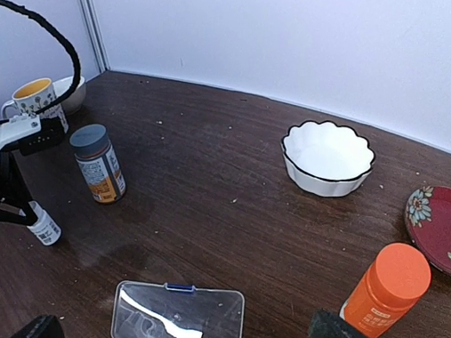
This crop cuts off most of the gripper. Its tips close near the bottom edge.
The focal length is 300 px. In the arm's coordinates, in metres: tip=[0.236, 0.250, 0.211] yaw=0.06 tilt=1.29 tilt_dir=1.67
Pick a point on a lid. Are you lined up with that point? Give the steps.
Lid: pixel (168, 317)
Where the gripper would land, going straight down: below the picture
Error right in the picture ≈ -0.043 m
Error up in the picture ≈ 0.085 m
Picture right, in the arm's axes = (cos(yaw), sin(yaw)) = (cos(0.06), sin(0.06)) = (0.998, 0.060)
Picture up, in the arm's axes = (-sin(yaw), cos(yaw)) = (-0.060, 0.998)
Move = error right × picture right + error up × picture up = -0.043 × (0.998, 0.060) + 0.085 × (-0.060, 0.998) = (-0.048, 0.082) m
Goal = tip + move = (0.236, 0.250) + (-0.048, 0.082) = (0.188, 0.332) m
Distance to move = √((-0.048)² + 0.082²) = 0.095 m
Lined up (within 0.02 m)? 0.095 ≥ 0.02, so no
